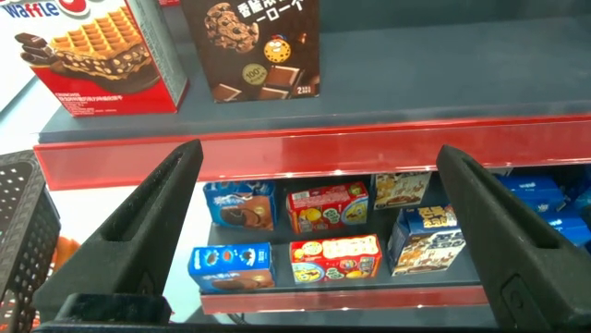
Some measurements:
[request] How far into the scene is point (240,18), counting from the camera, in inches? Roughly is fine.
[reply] 7 in.
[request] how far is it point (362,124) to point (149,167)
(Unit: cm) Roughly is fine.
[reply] 16 cm.
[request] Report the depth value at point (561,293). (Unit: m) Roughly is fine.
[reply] 0.07 m.
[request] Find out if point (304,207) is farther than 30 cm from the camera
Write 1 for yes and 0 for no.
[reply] 1
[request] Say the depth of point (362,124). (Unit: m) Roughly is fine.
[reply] 0.22 m.
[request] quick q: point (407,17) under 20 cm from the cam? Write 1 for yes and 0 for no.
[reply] 0
